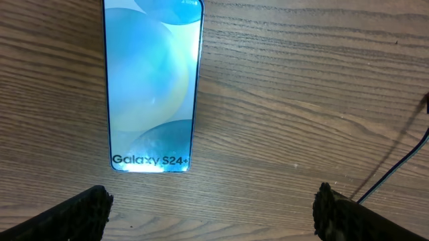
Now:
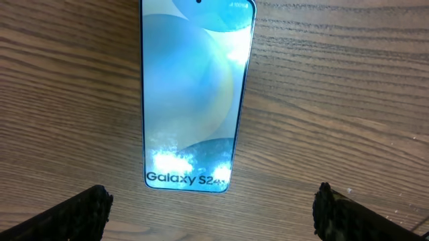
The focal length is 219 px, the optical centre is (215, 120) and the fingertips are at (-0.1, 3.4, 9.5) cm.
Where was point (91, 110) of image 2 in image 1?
[56, 96]
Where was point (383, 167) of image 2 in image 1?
[321, 143]
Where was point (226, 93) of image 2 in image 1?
[182, 80]
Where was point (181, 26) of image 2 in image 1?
[140, 19]
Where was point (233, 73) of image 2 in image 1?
[188, 62]
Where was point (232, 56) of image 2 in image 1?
[186, 47]
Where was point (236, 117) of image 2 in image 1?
[192, 101]
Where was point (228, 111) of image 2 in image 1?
[185, 96]
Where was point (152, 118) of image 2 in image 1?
[116, 102]
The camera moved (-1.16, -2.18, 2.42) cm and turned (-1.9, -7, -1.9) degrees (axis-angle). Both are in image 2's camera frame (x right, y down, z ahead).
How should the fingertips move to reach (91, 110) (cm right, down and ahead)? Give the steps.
Match in image 1: (56, 96)
Lens distortion: small
Corrected for the turn = (56, 96) rotated by (1.9, 7, 1.9) degrees = (94, 86)
Disparity in y = 86 - 110 = -24 px
Pixels from centre = 86 - 120 = -34 px
Depth = (focal length × move down - pixels from centre × move ahead) / disparity = (219 × (-2.18) - (-34) × 2.42) / (-24) = (-477.42 - (-82.28)) / (-24) = -395.14 / (-24) = 16.5 cm
Right of the camera = (x - centre x) × depth / focal length = (91 - 215) × 16.5 / 219 = -9.3 cm
Down from the camera = (y - centre y) × depth / focal length = (110 - 120) × 16.5 / 219 = -0.8 cm
From the fingertips = (right, down, depth) - fingertips = (-9.3, -0.8, 16.5) - (-0.1, 3.4, 9.5) = (-9.2, -4.2, 7.0) cm
Would closing now pinch that exact spot? no
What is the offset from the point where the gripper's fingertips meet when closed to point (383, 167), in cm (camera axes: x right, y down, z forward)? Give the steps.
Match in image 1: (321, 143)
Lens distortion: small
Corrected for the turn = (321, 143) rotated by (1.9, 7, 1.9) degrees = (355, 141)
Disparity in x = 355 - 383 = -28 px
Pixels from centre = 355 - 215 = 140 px
Depth = (focal length × move right - pixels from centre × move ahead) / disparity = (219 × (-1.16) - 140 × 2.42) / (-28) = (-254.04 - 338.8) / (-28) = -592.84 / (-28) = 21.2 cm
Right of the camera ≈ 16.6 cm
Down from the camera ≈ 4.5 cm
From the fingertips = (right, down, depth) - fingertips = (16.6, 4.5, 21.2) - (-0.1, 3.4, 9.5) = (16.7, 1.1, 11.7) cm
Would closing now pinch that exact spot? no
